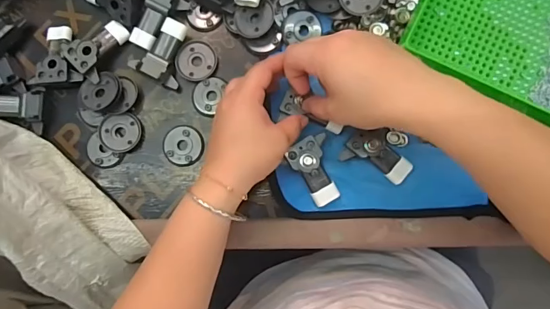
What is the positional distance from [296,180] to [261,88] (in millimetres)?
106

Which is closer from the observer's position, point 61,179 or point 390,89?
point 390,89

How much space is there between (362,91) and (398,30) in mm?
140

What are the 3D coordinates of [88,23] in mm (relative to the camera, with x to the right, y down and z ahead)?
(-207, -145, 426)

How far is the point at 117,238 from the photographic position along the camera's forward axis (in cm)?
39.5

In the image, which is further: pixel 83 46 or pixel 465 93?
pixel 83 46

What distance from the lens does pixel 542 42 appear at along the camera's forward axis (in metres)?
0.396

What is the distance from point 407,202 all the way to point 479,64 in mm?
146

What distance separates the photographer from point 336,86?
312 mm

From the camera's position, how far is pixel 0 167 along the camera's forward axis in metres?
0.324

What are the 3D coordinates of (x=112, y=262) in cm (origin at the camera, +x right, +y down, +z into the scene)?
(-16.7, 11.1, 39.9)

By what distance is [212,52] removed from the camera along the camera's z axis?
1.370ft

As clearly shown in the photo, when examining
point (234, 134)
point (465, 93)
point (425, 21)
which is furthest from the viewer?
point (425, 21)

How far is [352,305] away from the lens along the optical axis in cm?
37.6

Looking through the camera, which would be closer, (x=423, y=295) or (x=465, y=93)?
(x=465, y=93)

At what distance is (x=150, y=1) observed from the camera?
0.403 metres

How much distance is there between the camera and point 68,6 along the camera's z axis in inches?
16.84

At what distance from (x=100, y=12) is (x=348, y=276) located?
1.267ft

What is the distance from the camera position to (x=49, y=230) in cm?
35.8

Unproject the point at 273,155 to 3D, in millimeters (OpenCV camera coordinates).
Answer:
(-2, 0, 335)

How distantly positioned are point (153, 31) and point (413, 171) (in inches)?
11.82

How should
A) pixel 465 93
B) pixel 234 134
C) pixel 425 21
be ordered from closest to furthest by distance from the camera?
1. pixel 465 93
2. pixel 234 134
3. pixel 425 21

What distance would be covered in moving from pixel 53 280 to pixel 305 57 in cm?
31.4
